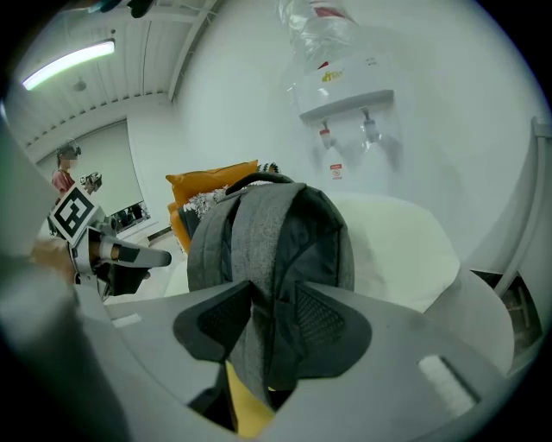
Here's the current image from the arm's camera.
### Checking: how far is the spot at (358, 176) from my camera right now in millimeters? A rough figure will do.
303

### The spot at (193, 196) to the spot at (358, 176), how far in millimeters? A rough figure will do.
639

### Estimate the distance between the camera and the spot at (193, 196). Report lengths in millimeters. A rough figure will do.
535

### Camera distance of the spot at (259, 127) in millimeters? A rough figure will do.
803

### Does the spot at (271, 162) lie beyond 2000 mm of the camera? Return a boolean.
False

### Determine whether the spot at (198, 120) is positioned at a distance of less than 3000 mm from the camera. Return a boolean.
True

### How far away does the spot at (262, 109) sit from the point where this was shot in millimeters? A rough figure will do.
717

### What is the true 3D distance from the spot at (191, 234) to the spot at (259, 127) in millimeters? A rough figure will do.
813

